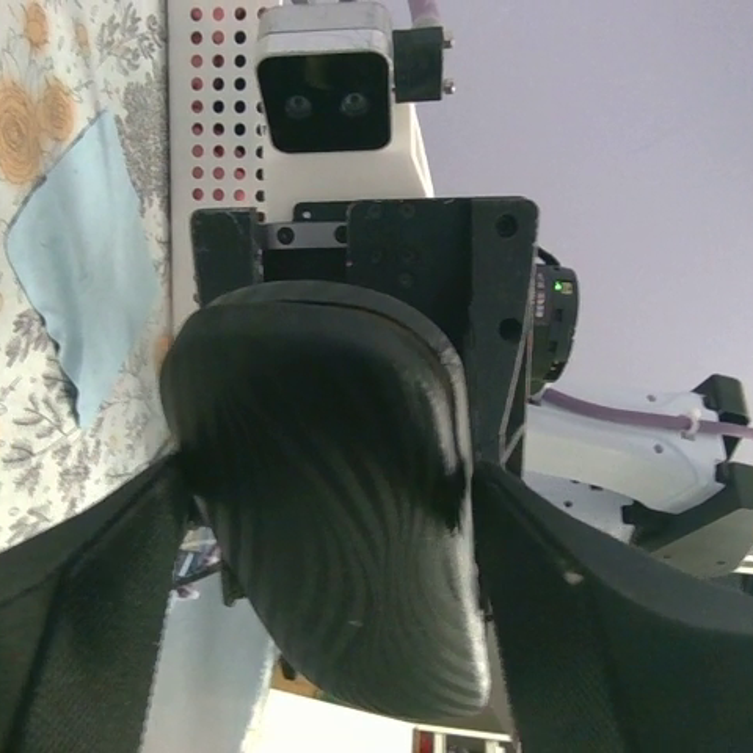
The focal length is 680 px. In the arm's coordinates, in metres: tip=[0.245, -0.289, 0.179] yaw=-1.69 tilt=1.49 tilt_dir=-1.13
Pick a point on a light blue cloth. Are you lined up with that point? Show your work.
Light blue cloth: pixel (76, 243)
Spot straight below the gripper: left of the picture
Error right in the picture ≈ 0.219 m
Error up in the picture ≈ 0.023 m
Picture right, in the arm's axes = (cos(yaw), sin(yaw)) = (cos(-1.69), sin(-1.69)) = (-0.119, -0.993)
Picture up, in the arm's axes = (-sin(yaw), cos(yaw)) = (0.993, -0.119)
Move = error right × picture right + error up × picture up = 0.219 × (-0.119, -0.993) + 0.023 × (0.993, -0.119) = (-0.003, -0.220) m
Goal = tip + move = (0.245, -0.289) + (-0.003, -0.220) = (0.242, -0.509) m
Length of the move = √((-0.003)² + (-0.220)²) = 0.220 m
Lined up (within 0.02 m)? 0.220 ≥ 0.02, so no
